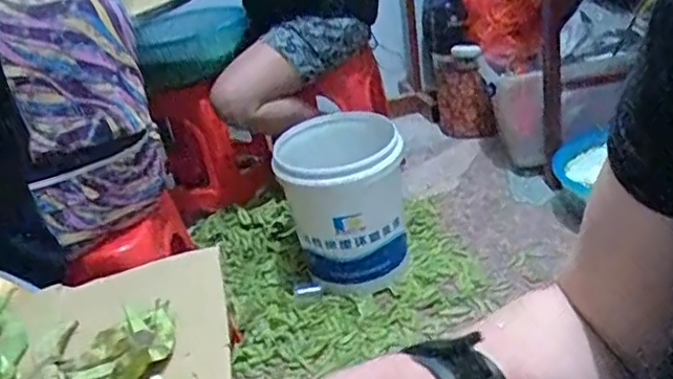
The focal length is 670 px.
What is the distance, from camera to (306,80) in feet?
5.87

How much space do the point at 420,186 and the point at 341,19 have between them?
58.0cm

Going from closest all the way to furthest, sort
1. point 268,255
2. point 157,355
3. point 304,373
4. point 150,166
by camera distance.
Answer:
point 157,355 < point 150,166 < point 304,373 < point 268,255

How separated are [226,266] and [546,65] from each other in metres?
1.05

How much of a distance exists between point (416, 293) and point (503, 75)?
0.73 metres

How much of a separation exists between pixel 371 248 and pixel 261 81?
0.52 metres

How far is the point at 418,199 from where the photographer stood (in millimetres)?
1934

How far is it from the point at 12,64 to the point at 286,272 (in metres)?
0.94

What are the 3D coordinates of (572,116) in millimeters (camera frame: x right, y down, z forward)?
(624, -192, 1776)

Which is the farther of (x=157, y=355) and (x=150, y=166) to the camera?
(x=150, y=166)

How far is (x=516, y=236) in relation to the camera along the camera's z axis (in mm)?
1704

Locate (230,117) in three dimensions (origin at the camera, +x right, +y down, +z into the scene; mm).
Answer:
(-283, -191, 1793)

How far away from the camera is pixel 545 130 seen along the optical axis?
1901 millimetres

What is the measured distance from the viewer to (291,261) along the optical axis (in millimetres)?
1730

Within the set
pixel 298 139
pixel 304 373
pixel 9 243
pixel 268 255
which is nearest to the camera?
pixel 9 243

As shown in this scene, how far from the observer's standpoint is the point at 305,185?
1451mm

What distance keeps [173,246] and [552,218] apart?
38.24 inches

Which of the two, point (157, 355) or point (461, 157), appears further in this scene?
point (461, 157)

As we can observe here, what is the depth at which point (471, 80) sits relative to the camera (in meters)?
2.16

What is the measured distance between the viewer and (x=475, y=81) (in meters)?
2.16

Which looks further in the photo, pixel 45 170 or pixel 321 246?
pixel 321 246

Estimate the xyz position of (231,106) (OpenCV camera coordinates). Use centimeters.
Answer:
(-27.1, -21.4, 173.4)

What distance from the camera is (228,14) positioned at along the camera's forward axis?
6.085 ft
